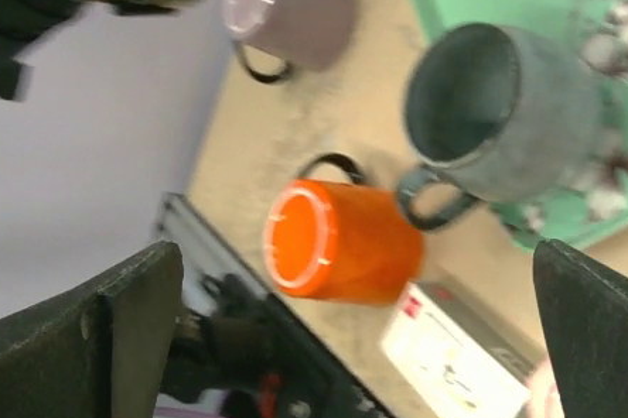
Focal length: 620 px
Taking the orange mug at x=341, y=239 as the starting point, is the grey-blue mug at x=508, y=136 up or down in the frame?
Up.
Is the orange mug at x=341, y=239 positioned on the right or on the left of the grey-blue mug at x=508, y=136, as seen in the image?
Left.
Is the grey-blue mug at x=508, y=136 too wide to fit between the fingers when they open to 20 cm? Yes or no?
No.
